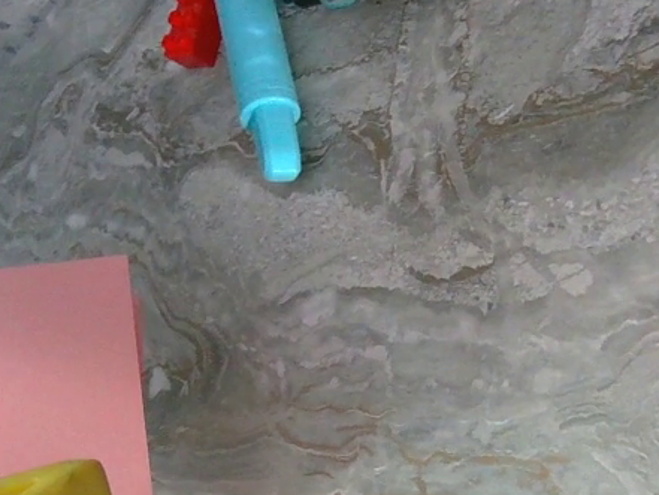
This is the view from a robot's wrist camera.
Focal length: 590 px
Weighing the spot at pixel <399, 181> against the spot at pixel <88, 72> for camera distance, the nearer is the spot at pixel <399, 181>.
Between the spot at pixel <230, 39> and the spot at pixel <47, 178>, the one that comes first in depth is the spot at pixel <230, 39>.
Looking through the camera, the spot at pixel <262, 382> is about 0.301 meters away.
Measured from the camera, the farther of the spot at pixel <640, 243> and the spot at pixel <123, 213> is the spot at pixel <123, 213>.
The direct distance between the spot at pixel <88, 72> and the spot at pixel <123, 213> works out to 0.160 meters.
